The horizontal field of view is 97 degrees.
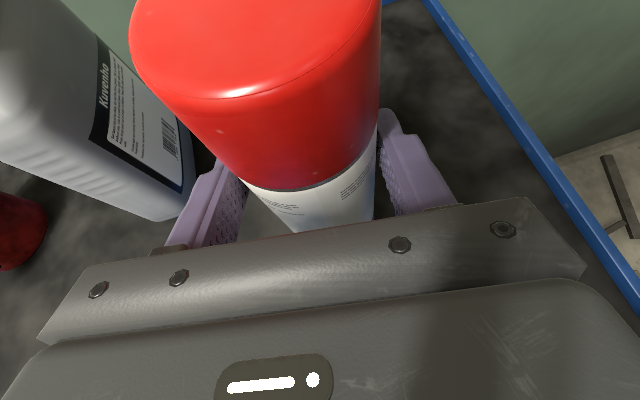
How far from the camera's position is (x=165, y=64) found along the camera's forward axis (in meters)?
0.06

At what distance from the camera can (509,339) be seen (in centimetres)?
4.3

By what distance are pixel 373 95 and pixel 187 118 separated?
0.05 meters

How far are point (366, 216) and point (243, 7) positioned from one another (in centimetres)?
13.0

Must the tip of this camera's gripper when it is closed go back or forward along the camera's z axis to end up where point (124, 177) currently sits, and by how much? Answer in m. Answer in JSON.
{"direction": "forward", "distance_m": 0.057}

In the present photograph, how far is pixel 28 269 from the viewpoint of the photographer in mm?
293

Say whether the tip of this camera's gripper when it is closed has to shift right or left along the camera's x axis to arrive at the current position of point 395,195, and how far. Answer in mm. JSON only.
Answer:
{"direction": "right", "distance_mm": 33}

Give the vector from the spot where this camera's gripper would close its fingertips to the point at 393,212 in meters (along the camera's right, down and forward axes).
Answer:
(0.071, 0.042, 0.103)

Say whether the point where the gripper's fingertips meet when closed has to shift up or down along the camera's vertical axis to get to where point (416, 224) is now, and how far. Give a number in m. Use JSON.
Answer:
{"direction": "down", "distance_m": 0.036}

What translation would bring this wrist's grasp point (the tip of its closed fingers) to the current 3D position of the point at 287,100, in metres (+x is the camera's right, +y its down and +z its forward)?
(-0.001, 0.010, -0.090)

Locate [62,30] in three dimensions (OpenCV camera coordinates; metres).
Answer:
(-0.160, -0.105, 0.177)

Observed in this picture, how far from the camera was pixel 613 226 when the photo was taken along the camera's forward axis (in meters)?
1.06

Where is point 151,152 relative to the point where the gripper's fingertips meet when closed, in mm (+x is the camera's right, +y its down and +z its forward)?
(-130, -7, 80)

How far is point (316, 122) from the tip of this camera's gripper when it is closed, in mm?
82

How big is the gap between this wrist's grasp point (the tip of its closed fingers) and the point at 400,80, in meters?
0.20

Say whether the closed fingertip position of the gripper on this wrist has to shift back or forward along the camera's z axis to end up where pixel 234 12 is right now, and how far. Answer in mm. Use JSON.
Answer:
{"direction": "back", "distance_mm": 85}

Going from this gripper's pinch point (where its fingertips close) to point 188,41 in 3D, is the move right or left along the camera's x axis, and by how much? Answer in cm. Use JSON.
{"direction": "left", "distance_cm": 2.3}

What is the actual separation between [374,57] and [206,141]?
0.05 m

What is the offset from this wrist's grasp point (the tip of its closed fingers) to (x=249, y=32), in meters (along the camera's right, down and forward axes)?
(-0.009, -0.005, -0.088)

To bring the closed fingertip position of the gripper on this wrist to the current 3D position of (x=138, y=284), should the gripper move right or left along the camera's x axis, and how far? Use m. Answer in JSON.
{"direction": "left", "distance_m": 0.037}
